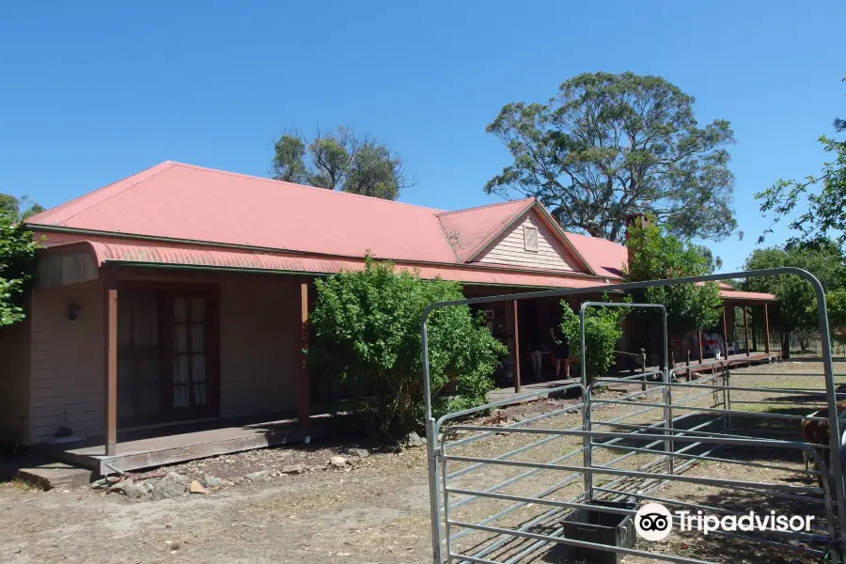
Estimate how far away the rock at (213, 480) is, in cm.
793.4
